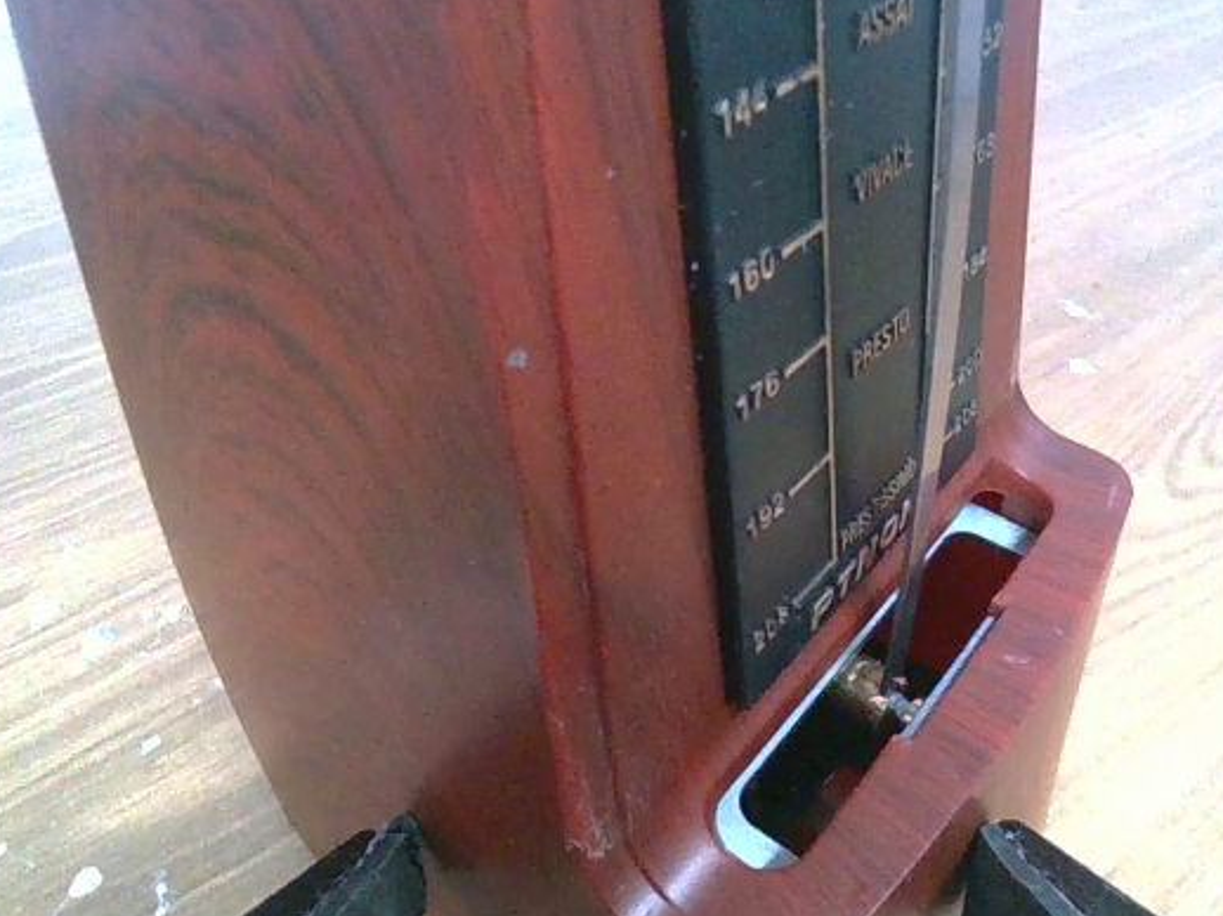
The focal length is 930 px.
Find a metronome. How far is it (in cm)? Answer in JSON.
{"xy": [631, 532], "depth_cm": 6.5}
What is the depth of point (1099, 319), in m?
0.247
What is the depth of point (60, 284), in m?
0.265
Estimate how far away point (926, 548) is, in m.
0.098
